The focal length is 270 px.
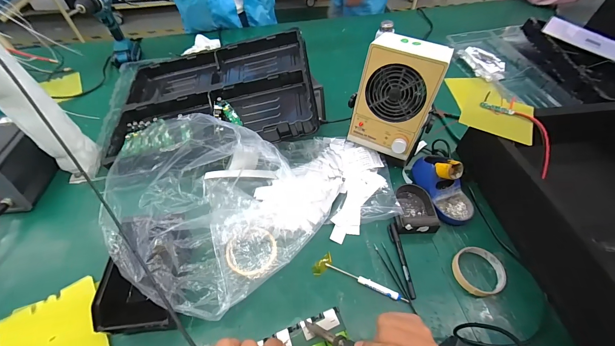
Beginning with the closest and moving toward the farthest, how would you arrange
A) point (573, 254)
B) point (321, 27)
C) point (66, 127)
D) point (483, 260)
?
point (573, 254), point (483, 260), point (66, 127), point (321, 27)

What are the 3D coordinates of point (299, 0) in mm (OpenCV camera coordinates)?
(-74, -1572, 2458)

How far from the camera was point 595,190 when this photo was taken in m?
0.64

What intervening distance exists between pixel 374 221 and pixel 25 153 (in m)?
0.70

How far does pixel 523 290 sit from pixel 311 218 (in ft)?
1.25

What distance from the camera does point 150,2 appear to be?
2239 millimetres

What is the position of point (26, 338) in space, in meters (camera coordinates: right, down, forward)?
(-0.427, 0.251, 0.410)

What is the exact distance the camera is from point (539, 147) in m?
0.52

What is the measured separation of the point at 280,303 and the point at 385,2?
1421 millimetres

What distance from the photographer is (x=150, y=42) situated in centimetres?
97.4

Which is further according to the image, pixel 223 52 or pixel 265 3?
pixel 265 3

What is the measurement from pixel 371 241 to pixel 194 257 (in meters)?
0.32

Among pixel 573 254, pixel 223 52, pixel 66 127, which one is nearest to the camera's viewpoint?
pixel 573 254

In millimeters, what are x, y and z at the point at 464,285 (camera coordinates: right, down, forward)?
(268, 192, 461)

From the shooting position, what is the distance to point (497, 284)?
0.46m

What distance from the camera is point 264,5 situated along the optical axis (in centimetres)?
103.3

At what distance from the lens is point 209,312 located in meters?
0.40

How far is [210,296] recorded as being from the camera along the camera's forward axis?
407 mm

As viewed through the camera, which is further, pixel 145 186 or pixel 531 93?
pixel 531 93

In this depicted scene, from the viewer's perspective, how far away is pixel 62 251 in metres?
0.49

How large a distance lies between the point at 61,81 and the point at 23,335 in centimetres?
75.0

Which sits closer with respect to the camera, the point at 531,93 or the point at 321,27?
the point at 531,93

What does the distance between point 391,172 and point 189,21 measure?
0.89 meters
